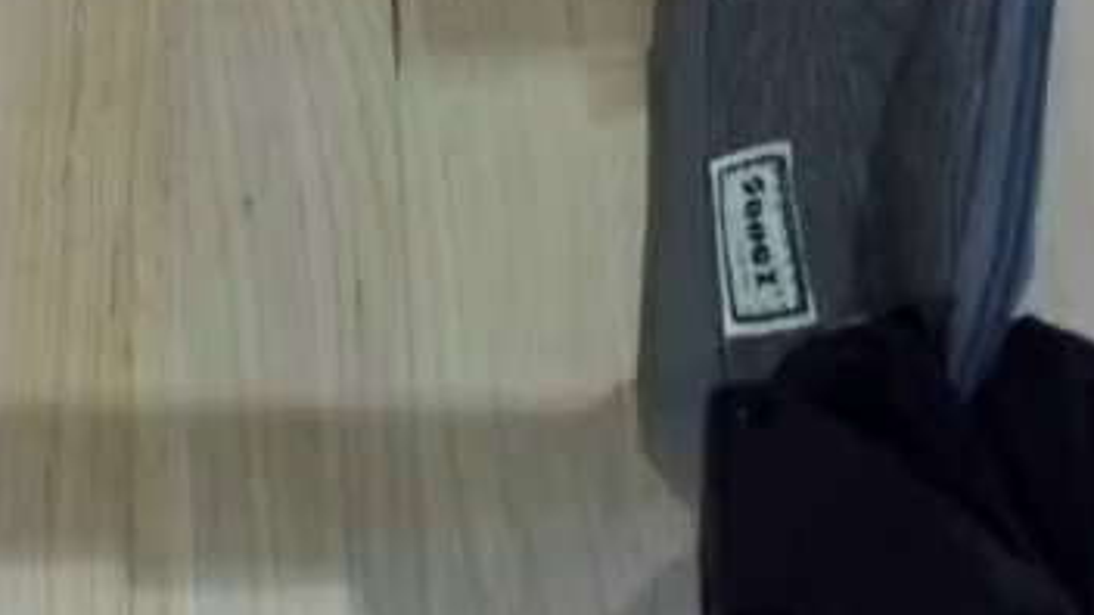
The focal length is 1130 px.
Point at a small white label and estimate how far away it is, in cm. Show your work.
Pixel: (766, 287)
Endpoints: (744, 150), (772, 332)
Span in the image = sqrt((772 - 744)^2 + (332 - 150)^2) = 184 px
True span ≈ 3.7 cm
Depth = focal length * true span / span in the image = 1130 * 3.7 / 184 = 22.7 cm
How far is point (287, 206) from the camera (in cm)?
24.7
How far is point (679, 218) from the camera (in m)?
0.264
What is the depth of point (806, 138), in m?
0.222
